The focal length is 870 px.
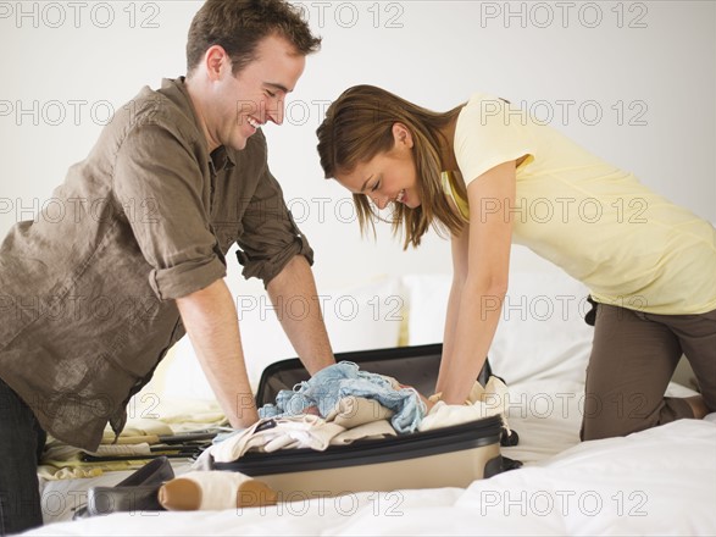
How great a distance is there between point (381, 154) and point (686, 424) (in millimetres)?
815

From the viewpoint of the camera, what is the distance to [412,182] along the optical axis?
1812mm

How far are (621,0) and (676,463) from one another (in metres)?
1.96

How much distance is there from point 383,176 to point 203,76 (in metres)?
0.41

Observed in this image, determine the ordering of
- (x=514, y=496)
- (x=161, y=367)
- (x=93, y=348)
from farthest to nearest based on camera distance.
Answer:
(x=161, y=367) > (x=93, y=348) > (x=514, y=496)

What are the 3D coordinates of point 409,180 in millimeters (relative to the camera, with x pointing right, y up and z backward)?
(106, 183, -1804)

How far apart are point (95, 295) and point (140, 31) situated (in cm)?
172

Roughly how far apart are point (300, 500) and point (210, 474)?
0.16 m

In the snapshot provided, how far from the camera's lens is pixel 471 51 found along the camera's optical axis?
3020mm

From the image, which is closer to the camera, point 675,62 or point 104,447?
point 104,447

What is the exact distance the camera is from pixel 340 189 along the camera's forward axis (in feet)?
10.1

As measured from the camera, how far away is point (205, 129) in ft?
5.69

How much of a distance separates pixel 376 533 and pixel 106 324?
77 centimetres

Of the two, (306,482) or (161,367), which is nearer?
(306,482)

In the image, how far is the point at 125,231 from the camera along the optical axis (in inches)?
64.6

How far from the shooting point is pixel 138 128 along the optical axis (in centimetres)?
153

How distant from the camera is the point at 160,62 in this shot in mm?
3092

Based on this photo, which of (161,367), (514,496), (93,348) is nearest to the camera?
(514,496)

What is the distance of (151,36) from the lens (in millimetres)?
3088

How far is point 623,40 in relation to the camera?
9.71ft

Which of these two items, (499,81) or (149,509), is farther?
(499,81)

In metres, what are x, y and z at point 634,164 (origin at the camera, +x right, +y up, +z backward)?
(0.95, 0.36, -2.98)

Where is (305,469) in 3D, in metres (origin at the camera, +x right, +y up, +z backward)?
(-0.09, -0.33, -1.43)
